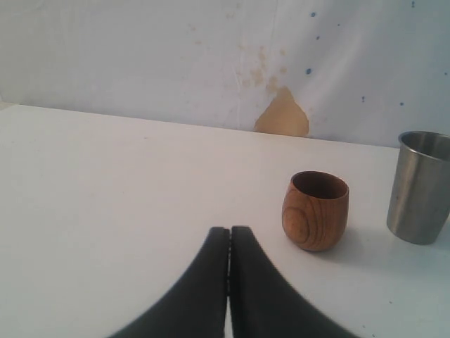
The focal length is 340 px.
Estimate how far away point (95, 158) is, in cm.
49.9
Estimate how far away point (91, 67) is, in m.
0.636
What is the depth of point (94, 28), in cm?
60.0
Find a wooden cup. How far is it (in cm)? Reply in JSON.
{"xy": [316, 200], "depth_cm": 30.4}
